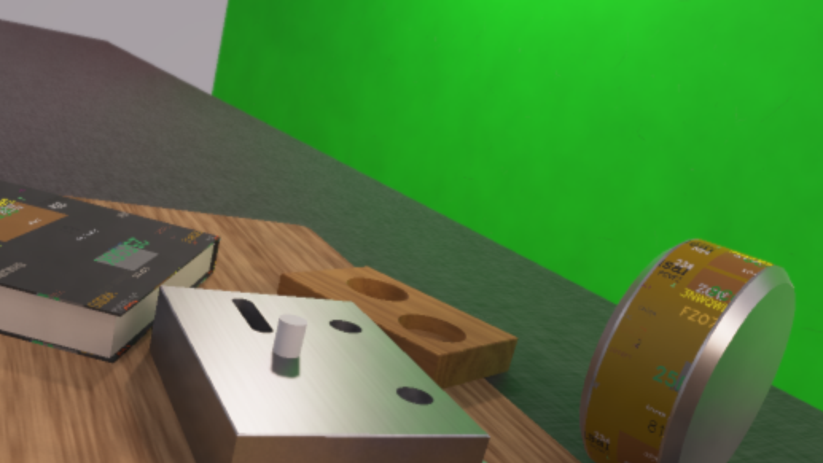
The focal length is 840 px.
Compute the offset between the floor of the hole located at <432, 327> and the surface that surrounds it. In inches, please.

0.3

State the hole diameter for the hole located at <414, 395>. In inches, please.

0.5

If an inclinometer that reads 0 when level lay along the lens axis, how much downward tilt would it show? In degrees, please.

12

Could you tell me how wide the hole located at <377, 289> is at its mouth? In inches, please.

1.2

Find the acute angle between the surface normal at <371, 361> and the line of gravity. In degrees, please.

0

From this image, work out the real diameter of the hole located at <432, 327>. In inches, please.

1.2

